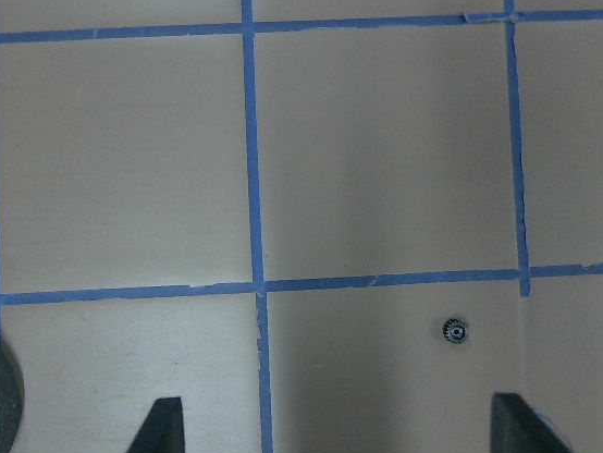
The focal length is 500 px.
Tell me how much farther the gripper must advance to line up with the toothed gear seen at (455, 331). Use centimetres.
29.4 cm.
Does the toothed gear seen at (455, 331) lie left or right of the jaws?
Right.
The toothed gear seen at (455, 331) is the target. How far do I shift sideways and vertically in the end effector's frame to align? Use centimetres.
Right 13.2 cm, down 7.3 cm.
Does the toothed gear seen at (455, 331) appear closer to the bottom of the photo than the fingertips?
No.
